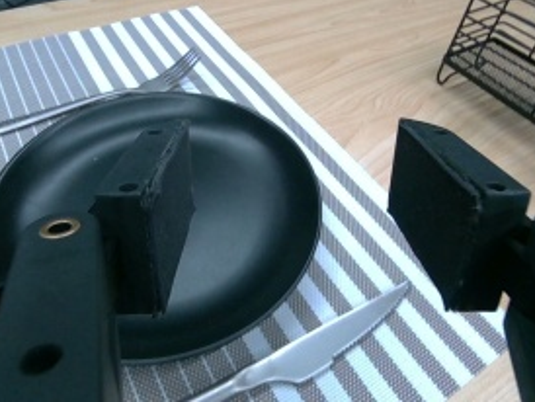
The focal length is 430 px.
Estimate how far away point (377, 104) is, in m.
0.40
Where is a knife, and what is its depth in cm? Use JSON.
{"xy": [303, 358], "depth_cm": 23.5}
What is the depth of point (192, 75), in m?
0.41
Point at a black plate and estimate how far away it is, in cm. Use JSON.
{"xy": [254, 227], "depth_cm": 29.2}
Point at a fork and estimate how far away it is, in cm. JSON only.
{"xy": [6, 123], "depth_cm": 34.6}
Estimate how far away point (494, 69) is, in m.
0.45
